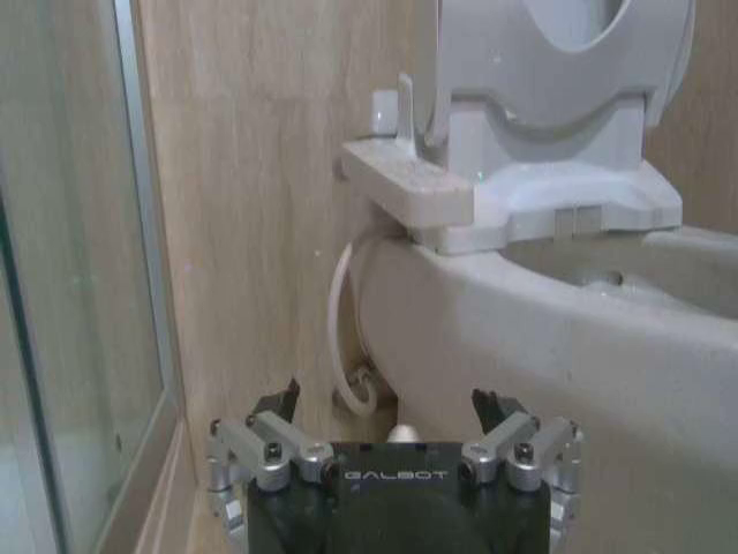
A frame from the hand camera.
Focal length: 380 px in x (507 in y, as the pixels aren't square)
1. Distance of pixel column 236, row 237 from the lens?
30.0 inches
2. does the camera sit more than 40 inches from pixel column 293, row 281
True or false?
false
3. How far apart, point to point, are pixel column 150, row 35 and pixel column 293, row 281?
16.8 inches
